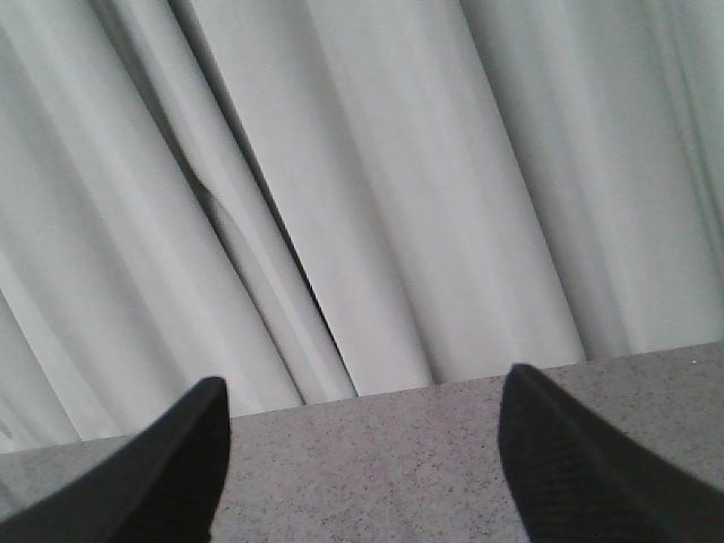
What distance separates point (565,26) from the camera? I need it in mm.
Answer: About 464 millimeters from the camera.
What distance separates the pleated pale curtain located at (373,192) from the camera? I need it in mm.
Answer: About 586 millimeters from the camera.
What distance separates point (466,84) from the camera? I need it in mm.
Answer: About 498 millimeters from the camera.
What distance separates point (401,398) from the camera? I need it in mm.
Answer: About 630 millimeters from the camera.
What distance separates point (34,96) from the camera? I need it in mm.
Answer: About 623 millimeters from the camera.
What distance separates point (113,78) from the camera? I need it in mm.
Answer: About 584 millimeters from the camera.
